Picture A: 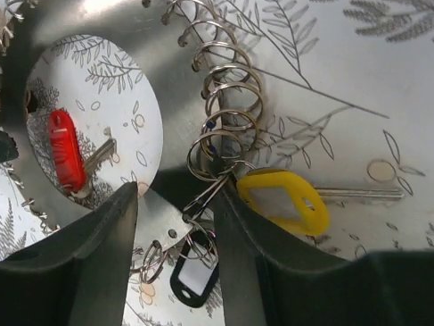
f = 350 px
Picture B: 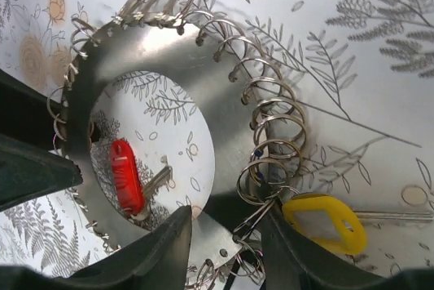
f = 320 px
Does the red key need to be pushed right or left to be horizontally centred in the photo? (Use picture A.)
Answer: right
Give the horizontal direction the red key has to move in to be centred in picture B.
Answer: right
